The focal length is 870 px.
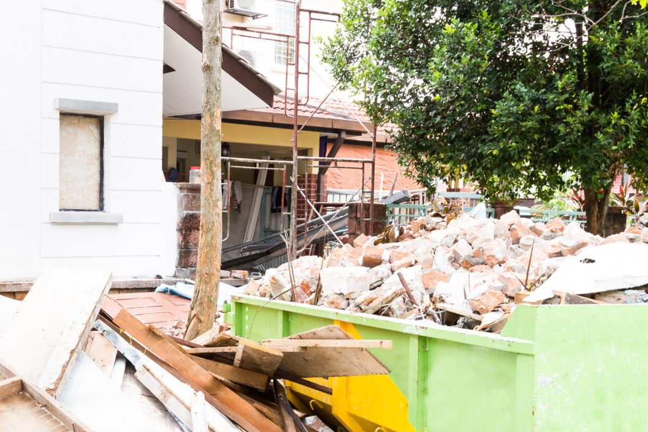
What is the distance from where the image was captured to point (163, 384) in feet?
13.8

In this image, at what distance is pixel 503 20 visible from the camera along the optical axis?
35.5 feet

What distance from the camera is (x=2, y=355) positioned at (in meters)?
4.26

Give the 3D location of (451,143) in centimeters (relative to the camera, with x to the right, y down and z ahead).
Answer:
(162, -91, 1165)

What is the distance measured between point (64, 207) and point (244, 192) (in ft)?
17.8

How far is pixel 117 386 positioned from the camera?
4.21 meters

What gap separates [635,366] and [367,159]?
1605 centimetres

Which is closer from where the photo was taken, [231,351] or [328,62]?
[231,351]

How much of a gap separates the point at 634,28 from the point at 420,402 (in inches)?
299

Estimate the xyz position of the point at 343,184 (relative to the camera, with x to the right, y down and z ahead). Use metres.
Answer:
(0.38, -0.64, 19.39)

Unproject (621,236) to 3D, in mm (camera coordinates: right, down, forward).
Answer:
(1822, 145, 5591)

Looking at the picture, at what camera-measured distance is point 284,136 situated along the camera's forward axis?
17.3 meters

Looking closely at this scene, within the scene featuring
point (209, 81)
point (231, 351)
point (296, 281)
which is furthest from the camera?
point (209, 81)

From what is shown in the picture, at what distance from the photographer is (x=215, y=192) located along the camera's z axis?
7.56m

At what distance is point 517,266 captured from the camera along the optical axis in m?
4.95

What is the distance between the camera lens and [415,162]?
12254mm

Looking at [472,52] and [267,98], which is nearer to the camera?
[472,52]

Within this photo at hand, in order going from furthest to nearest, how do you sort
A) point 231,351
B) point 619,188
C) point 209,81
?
point 619,188 > point 209,81 > point 231,351

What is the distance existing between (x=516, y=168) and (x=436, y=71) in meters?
1.58

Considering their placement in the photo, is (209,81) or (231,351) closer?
(231,351)

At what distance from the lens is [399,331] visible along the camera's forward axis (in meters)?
4.29

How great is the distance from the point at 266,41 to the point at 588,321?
18625mm

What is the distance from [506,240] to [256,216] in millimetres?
10874
